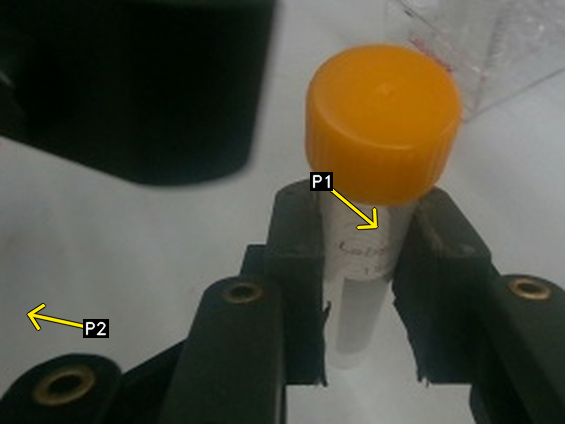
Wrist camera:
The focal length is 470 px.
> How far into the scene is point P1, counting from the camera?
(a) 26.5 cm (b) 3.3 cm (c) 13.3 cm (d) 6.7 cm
d
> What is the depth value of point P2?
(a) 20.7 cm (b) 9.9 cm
a
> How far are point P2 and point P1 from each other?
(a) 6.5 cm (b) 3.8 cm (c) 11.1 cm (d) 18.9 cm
d
